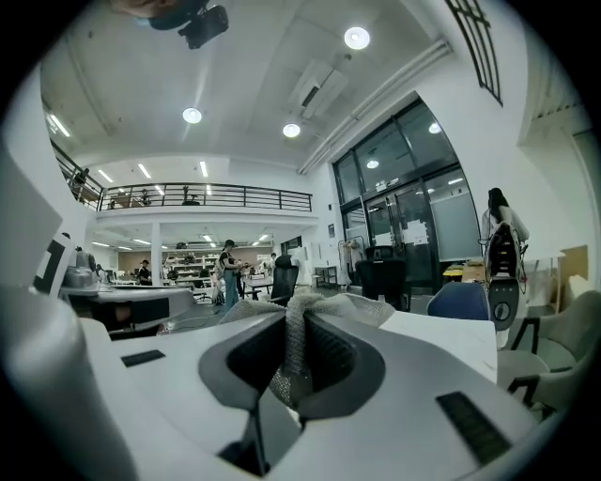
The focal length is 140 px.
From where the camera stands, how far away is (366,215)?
3.657 meters

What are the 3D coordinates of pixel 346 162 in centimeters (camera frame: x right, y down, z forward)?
(165.4, -275.0, 426.8)

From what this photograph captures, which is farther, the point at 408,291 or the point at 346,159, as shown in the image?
the point at 346,159

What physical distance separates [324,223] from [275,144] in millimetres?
3695

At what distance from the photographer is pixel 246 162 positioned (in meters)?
4.661

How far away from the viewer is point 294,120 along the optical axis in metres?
3.957

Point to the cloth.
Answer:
(296, 336)

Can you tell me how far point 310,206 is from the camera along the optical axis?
5386 millimetres

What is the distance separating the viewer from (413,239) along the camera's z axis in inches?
101.81

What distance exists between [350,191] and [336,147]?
5.010 feet

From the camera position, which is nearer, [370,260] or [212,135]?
[370,260]

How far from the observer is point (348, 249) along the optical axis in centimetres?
376.8

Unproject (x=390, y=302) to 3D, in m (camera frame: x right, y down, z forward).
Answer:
(0.941, 0.605, 1.220)

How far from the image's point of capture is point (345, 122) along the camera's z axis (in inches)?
122.97

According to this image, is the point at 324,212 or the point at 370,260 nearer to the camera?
the point at 370,260

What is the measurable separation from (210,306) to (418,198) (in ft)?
18.395

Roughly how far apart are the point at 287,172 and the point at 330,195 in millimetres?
2086

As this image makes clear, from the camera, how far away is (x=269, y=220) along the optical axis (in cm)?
446.0
